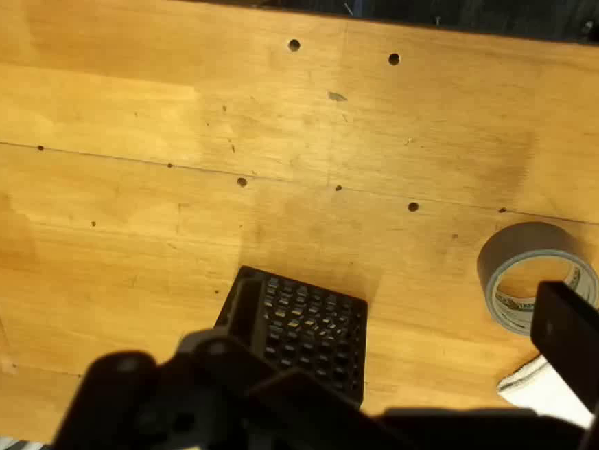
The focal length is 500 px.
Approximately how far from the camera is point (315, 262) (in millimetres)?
501

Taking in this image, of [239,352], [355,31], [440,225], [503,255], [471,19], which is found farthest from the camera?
[471,19]

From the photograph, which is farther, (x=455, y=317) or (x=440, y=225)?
(x=455, y=317)

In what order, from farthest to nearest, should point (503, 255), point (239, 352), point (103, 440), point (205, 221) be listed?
1. point (205, 221)
2. point (503, 255)
3. point (239, 352)
4. point (103, 440)

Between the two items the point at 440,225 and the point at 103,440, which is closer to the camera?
the point at 103,440

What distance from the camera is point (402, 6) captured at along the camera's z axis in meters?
1.191

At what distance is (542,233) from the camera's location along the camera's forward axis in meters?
0.430

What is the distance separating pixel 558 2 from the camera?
113.0 cm

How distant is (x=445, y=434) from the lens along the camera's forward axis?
88 millimetres

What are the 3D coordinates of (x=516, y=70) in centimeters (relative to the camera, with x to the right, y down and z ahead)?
(16.8, -11.9, 38.8)

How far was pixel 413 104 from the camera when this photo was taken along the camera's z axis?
0.412 meters

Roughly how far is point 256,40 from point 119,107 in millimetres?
141

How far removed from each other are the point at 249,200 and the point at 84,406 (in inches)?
15.37

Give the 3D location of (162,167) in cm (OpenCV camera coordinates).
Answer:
(-12.9, -5.4, 47.6)

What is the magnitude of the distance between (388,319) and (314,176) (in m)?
0.176

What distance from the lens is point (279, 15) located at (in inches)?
15.54

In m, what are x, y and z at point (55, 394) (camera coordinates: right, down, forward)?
(-0.318, 0.222, 0.661)

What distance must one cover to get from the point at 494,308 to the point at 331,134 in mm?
209

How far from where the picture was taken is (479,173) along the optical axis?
17.01 inches

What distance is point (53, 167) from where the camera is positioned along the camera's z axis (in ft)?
1.624

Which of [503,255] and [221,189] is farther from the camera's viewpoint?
[221,189]

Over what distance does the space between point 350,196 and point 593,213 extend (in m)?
0.210

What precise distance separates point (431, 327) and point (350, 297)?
0.090m
